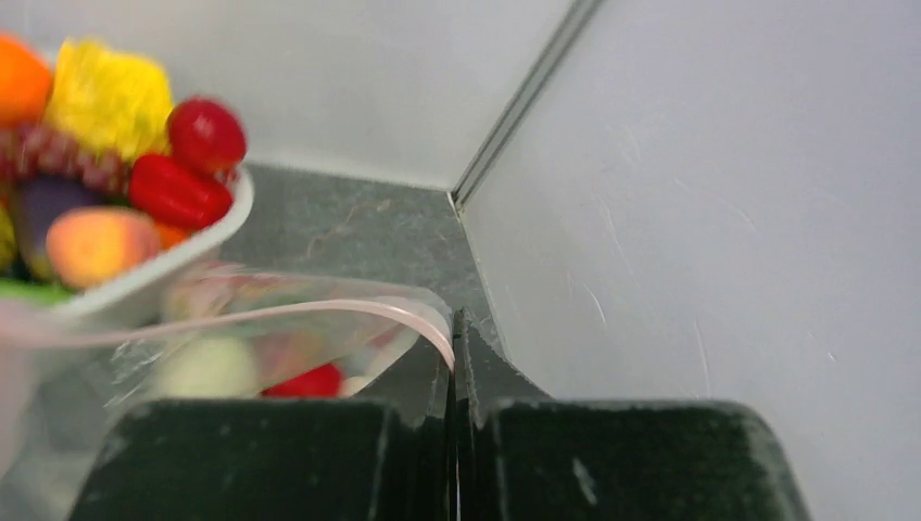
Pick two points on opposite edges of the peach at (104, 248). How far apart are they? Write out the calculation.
Real size ≈ 6.4 cm
Edges: (84, 208), (118, 275)
Size in pixels = √((118 − 84)² + (275 − 208)²) = 75 px
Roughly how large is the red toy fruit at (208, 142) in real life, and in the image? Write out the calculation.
Real size ≈ 7.5 cm
Edges: (196, 96), (216, 173)
Size in pixels = √((216 − 196)² + (173 − 96)²) = 80 px
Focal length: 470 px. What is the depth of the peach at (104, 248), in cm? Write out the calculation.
Depth = focal length × real size / size in pixels = 470 × 6.4 / 75 = 40.1 cm
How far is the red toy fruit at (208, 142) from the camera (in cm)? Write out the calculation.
Depth = focal length × real size / size in pixels = 470 × 7.5 / 80 = 44.1 cm
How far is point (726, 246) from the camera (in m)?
0.469
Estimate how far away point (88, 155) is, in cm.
44.0
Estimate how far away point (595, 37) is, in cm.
63.9
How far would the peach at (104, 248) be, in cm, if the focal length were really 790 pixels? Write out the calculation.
Depth = focal length × real size / size in pixels = 790 × 6.4 / 75 = 67.4 cm
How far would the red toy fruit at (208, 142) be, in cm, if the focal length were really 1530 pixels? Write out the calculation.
Depth = focal length × real size / size in pixels = 1530 × 7.5 / 80 = 143.4 cm
